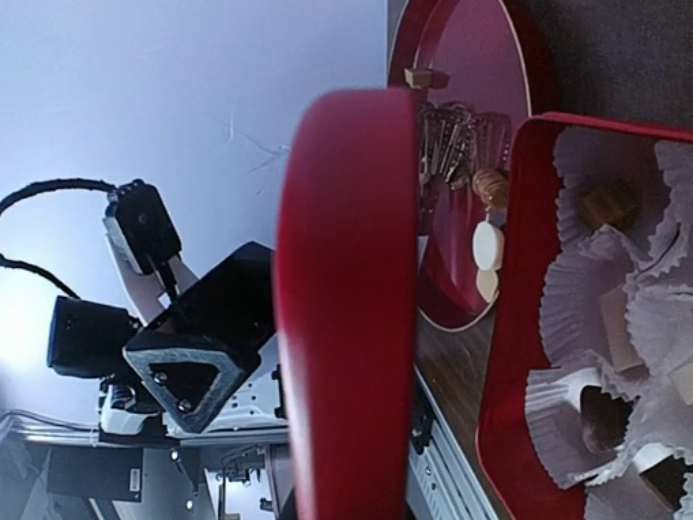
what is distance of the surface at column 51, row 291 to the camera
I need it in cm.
66.0 centimeters
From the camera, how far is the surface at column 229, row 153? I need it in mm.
633 millimeters
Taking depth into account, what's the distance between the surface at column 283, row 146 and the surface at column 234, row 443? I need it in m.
0.543 meters
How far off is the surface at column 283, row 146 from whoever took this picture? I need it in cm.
64.1 centimeters
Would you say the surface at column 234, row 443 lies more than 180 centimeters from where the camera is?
nope
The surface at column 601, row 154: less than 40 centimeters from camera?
yep
